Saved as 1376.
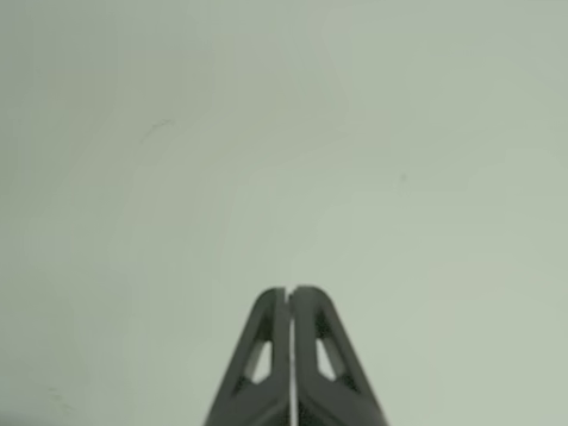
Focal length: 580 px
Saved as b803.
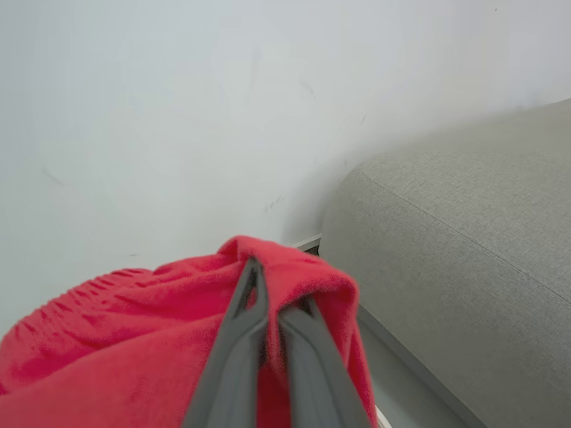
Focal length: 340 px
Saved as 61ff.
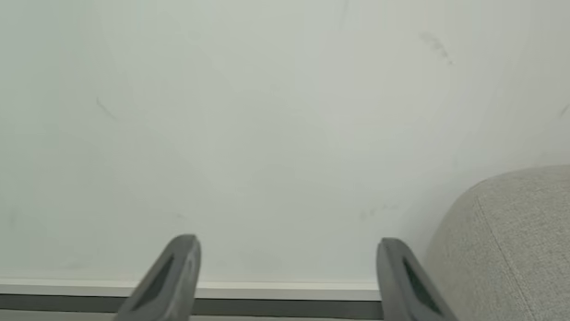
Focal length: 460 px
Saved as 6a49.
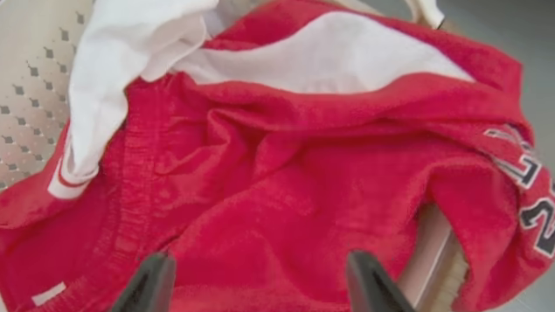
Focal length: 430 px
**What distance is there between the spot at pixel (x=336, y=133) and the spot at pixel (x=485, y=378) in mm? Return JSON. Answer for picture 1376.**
{"estimate_mm": 369}

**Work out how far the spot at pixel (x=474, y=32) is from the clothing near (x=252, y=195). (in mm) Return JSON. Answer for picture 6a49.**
{"estimate_mm": 300}

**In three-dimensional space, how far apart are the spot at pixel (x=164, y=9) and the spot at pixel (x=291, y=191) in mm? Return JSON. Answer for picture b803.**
{"estimate_mm": 412}

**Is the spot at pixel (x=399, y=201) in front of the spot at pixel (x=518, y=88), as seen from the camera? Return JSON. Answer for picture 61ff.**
{"estimate": false}

